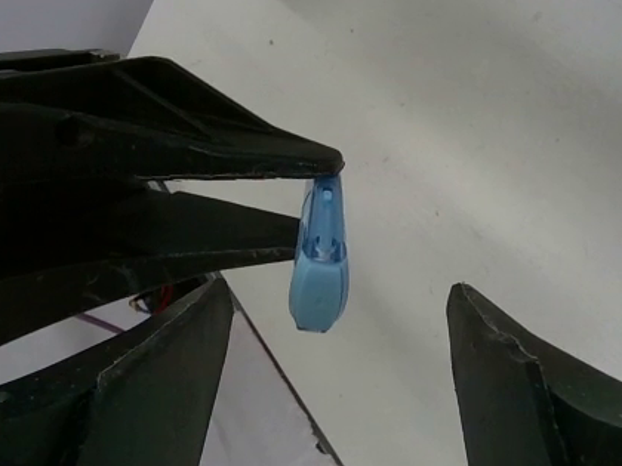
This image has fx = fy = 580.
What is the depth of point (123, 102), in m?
0.188
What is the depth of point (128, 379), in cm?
8.5
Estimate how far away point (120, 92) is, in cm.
18.7
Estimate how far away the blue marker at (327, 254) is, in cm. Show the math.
Physical size ≈ 1.3 cm
Edge pixels: (297, 250), (345, 257)
Size in the image = √((345 − 297)² + (257 − 250)²) = 49 px
Depth = focal length × physical size / size in the image = 580 × 1.3 / 49 = 15.4 cm
